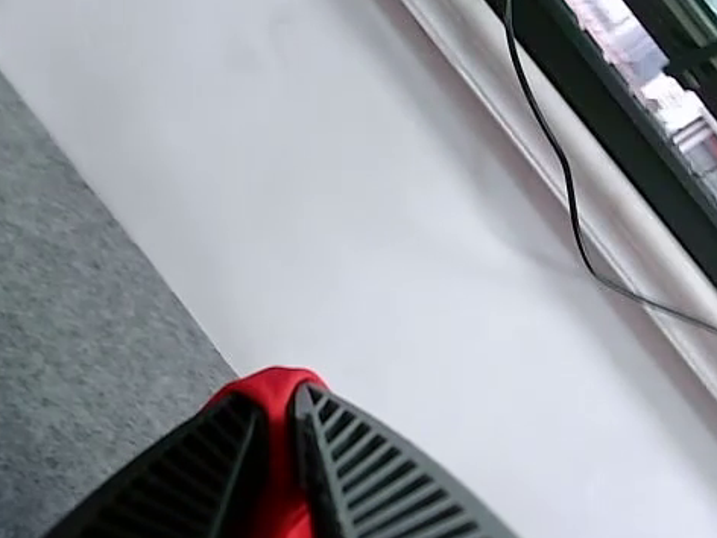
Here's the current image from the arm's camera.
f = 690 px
distant one of the point at column 309, row 236, the point at column 696, row 280:
The point at column 309, row 236.
estimated depth of the point at column 365, row 391:
466 mm.
depth at the point at column 625, row 250:
396 mm.
Euclidean distance the point at column 309, row 236 to the point at column 641, row 362:
215 mm.
